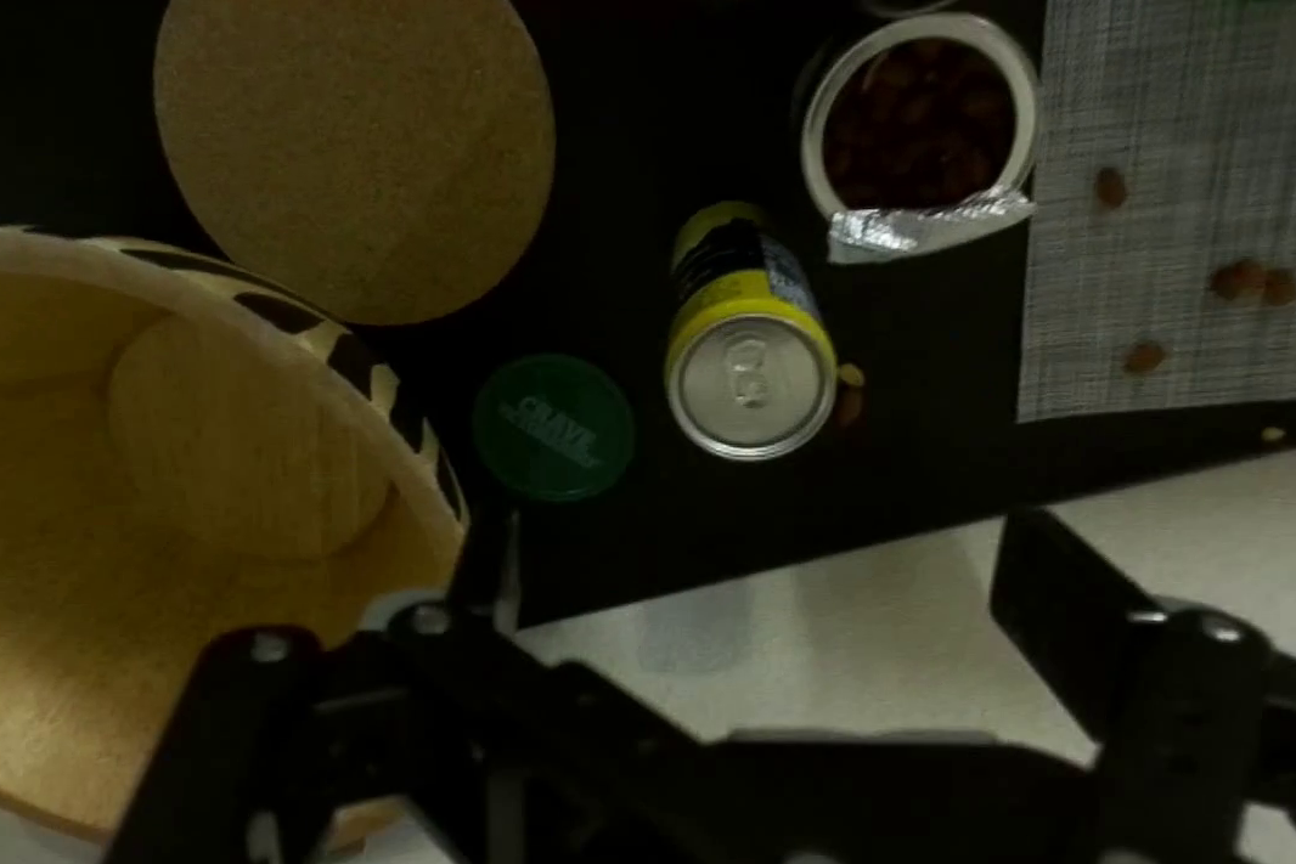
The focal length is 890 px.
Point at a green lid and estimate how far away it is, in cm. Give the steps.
Position in the image: (550, 417)
Opposite edges: (473, 428), (632, 428)
Span in pixels = 632 - 473 = 159 px
Physical span: about 8.5 cm
Distance from the camera = focal length * physical span / span in pixels = 890 * 8.5 / 159 = 47.6 cm
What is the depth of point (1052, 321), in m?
0.419
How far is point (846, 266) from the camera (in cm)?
41.6
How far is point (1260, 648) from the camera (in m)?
0.112
